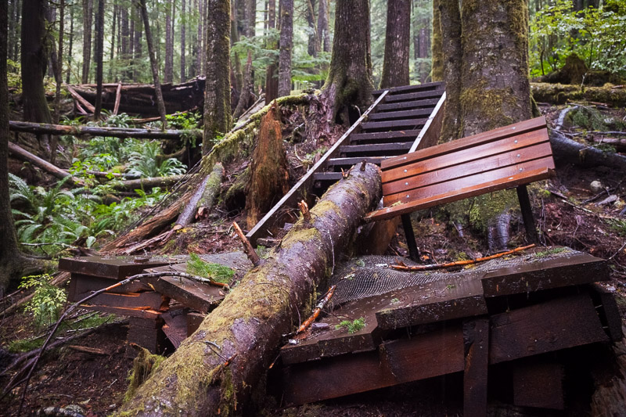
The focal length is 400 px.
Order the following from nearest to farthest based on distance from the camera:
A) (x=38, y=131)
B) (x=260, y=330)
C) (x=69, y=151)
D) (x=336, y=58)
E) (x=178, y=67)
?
(x=260, y=330)
(x=336, y=58)
(x=38, y=131)
(x=69, y=151)
(x=178, y=67)

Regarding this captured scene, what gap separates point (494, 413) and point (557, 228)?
372cm

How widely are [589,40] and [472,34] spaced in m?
7.09

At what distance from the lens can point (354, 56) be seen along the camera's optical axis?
29.5ft

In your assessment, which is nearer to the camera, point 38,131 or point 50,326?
point 50,326

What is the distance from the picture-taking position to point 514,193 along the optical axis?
5.22m

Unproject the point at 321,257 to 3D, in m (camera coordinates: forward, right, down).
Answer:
(3.61, 0.07, 0.44)

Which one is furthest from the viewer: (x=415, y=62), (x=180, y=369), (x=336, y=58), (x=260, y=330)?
(x=415, y=62)

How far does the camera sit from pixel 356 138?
7598 millimetres

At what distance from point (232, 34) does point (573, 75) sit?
16.9 meters

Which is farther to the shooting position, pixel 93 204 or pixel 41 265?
pixel 93 204

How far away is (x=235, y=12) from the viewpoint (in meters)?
26.2

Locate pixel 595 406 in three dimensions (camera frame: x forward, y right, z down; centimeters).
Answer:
(193, 136, 95)

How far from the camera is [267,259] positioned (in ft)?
10.8

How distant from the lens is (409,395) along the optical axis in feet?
8.50

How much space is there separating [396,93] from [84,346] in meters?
7.88

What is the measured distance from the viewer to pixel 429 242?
17.8 ft

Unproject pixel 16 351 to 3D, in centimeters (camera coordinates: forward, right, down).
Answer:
(396, -292, 141)

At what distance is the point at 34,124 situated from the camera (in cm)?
1087

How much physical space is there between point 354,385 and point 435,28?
42.0 feet

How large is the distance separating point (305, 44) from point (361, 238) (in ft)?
104

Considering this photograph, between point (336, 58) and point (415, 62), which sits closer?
point (336, 58)

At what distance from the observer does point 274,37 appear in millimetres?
15000
